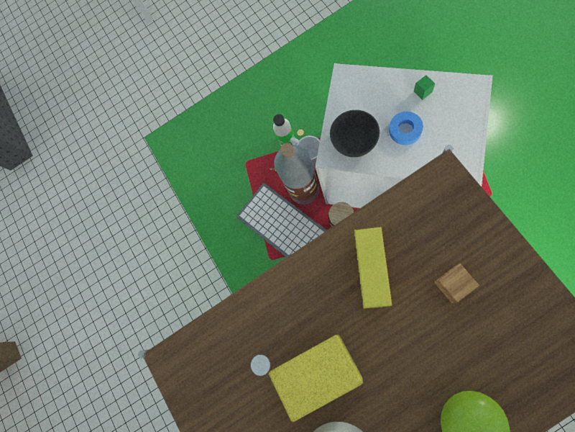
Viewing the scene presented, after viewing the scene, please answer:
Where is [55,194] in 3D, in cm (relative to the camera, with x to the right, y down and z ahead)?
(-124.0, -11.7, 230.3)

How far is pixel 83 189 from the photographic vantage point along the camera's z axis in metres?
2.282

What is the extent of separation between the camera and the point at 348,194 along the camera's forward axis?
122.3 centimetres

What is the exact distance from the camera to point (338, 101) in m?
0.962

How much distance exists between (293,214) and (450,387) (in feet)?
2.602

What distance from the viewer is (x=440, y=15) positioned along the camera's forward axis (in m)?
1.313

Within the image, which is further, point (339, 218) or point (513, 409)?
point (339, 218)

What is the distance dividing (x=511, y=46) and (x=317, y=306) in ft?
3.720

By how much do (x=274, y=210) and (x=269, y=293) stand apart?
0.720 metres

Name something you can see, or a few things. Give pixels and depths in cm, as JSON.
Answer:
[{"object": "keyboard", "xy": [279, 221], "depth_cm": 122.7}, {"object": "block", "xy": [424, 87], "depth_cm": 89.7}, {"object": "coin", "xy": [260, 365], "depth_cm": 50.8}, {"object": "cube", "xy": [456, 284], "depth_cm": 46.7}]

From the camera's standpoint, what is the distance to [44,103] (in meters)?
2.454

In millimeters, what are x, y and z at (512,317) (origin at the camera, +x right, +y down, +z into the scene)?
(250, 112, 478)

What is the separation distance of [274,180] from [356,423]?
0.873 metres

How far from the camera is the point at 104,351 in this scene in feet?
6.755

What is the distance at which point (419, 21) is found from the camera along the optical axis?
132.0cm

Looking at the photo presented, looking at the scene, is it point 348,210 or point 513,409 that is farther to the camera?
point 348,210

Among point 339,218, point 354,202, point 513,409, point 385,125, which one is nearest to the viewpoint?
point 513,409

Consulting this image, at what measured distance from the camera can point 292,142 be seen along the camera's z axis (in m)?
1.248
